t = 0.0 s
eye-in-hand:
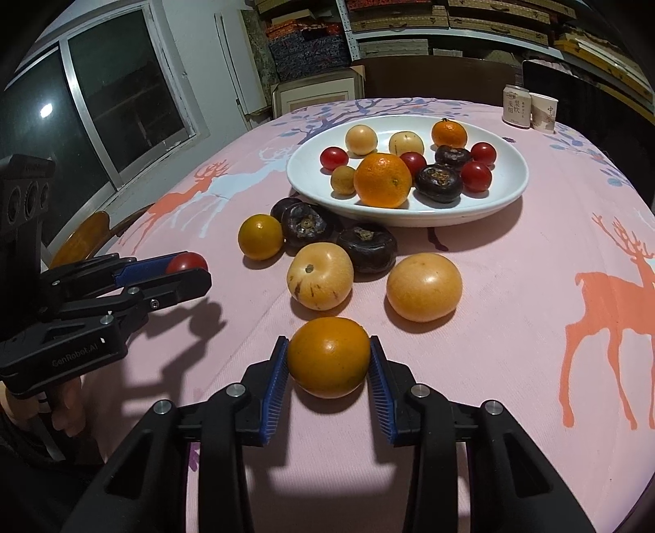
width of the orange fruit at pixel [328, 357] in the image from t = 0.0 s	37 mm
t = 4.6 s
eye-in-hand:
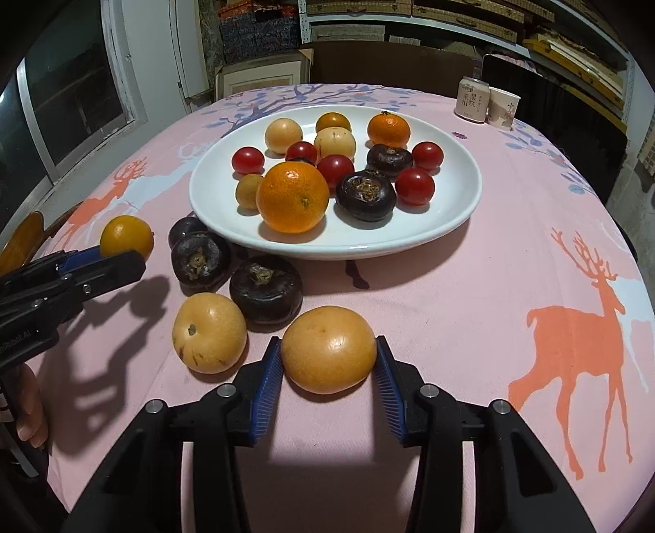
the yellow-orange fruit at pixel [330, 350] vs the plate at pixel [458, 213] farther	The plate
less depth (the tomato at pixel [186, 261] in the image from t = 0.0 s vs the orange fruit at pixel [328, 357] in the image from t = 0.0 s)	The orange fruit
